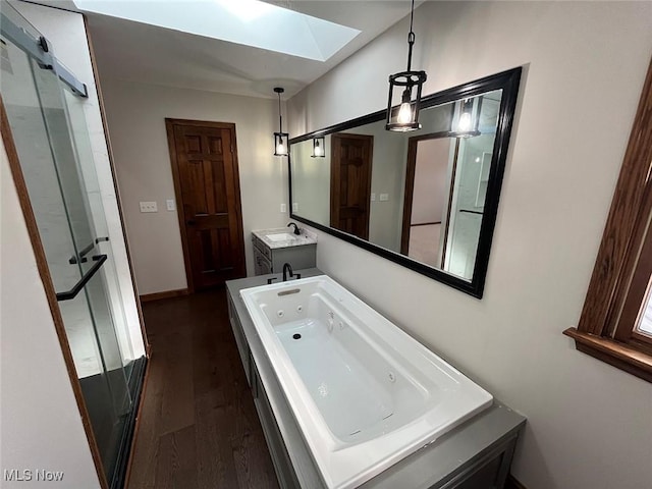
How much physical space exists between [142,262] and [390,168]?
2.92 meters

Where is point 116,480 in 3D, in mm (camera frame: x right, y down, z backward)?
(-1019, 1148, -1290)

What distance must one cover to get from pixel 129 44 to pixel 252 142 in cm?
145

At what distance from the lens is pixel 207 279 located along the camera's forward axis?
136 inches

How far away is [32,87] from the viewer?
1170 mm

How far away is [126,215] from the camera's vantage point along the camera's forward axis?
2.88 m

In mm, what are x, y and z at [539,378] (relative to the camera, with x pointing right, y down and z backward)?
(886, 556, -1101)

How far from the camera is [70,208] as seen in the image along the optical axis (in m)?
1.35

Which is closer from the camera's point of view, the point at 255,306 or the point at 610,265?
the point at 610,265

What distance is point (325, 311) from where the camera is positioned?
7.32 feet

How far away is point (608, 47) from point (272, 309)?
7.42 feet

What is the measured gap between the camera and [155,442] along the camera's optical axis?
60.8 inches

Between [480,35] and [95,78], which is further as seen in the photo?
[95,78]

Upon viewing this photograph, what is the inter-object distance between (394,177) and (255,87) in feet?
6.28

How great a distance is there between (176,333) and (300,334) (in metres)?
1.29

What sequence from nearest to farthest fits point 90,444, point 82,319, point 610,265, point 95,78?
point 610,265
point 90,444
point 82,319
point 95,78

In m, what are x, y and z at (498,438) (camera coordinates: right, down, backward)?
(0.70, 0.79, -1.08)

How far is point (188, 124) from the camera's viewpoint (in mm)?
2930

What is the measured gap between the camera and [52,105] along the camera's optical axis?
4.31 ft

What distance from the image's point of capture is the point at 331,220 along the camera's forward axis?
8.54ft

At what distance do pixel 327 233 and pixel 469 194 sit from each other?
150 cm

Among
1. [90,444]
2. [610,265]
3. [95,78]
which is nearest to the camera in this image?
[610,265]
